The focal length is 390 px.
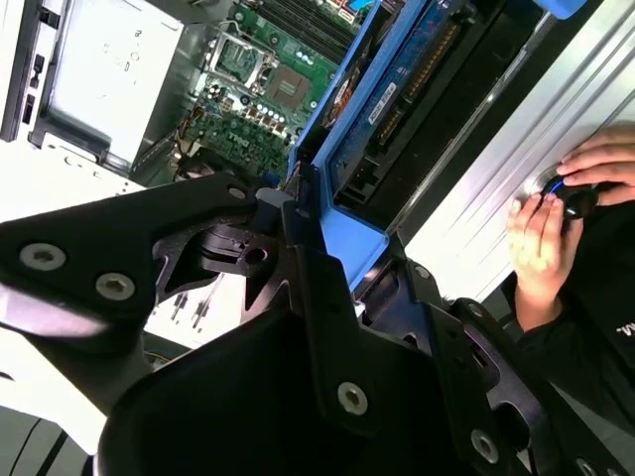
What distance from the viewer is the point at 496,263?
23.53 inches

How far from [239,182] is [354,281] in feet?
0.18

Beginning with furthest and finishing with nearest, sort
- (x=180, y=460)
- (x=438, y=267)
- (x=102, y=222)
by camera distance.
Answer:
(x=438, y=267), (x=102, y=222), (x=180, y=460)

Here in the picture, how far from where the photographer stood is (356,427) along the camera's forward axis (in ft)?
0.20

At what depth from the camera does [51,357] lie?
0.205 feet

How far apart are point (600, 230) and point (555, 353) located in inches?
8.57

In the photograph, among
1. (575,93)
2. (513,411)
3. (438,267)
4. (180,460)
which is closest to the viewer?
(180,460)

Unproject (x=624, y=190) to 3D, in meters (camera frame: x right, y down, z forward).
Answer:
(0.399, -0.058, 0.502)

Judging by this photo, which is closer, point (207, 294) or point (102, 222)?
point (102, 222)

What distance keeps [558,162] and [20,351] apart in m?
0.60

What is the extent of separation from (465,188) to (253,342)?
20.48 inches

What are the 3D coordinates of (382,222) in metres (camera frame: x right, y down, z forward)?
(0.023, -0.005, 0.138)

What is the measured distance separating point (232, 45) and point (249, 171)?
14.6cm

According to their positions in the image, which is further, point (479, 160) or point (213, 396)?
point (479, 160)

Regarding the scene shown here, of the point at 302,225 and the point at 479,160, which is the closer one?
the point at 302,225

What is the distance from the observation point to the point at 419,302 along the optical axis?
0.358 ft

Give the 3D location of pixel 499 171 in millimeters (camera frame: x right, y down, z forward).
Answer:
(248, -87, 526)

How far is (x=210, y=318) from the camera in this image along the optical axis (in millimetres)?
647

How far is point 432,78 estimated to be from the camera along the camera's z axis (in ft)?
0.40

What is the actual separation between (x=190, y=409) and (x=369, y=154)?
98 millimetres

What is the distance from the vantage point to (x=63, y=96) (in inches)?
12.70

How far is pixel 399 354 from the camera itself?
0.09m

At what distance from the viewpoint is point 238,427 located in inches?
2.34
